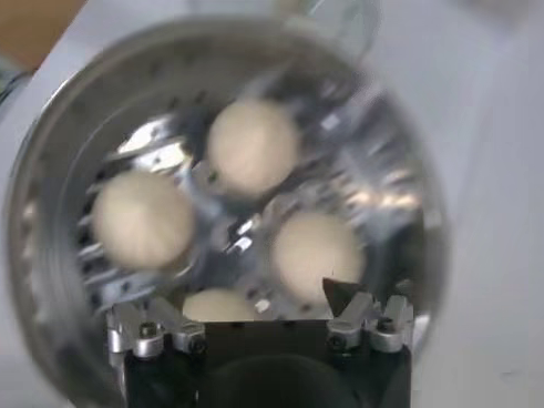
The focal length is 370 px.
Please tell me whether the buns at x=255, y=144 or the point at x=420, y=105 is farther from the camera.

the point at x=420, y=105

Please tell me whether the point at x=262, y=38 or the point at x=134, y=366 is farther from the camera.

the point at x=262, y=38

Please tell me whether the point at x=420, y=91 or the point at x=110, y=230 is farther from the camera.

the point at x=420, y=91

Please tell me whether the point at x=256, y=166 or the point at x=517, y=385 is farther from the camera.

the point at x=517, y=385

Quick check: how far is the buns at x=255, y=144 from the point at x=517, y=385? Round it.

50 centimeters

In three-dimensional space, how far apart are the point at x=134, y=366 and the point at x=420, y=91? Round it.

59 centimeters

